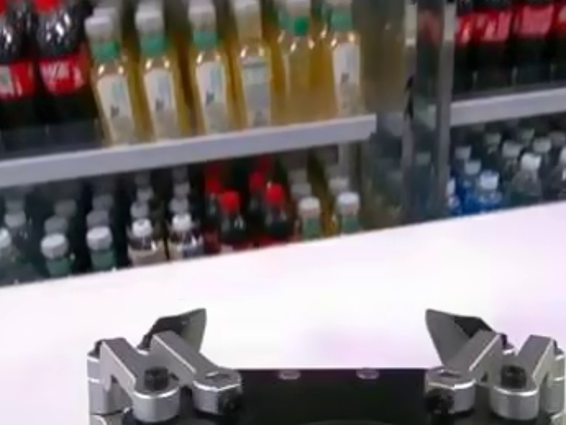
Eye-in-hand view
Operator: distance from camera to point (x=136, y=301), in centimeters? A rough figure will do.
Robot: Roughly 37 cm.
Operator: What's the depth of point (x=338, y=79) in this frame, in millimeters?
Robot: 856 mm, roughly.
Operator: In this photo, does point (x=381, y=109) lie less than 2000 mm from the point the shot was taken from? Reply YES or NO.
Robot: YES
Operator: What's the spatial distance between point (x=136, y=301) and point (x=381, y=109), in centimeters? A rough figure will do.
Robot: Estimated: 59 cm.
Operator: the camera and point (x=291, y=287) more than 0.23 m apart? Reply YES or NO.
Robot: YES
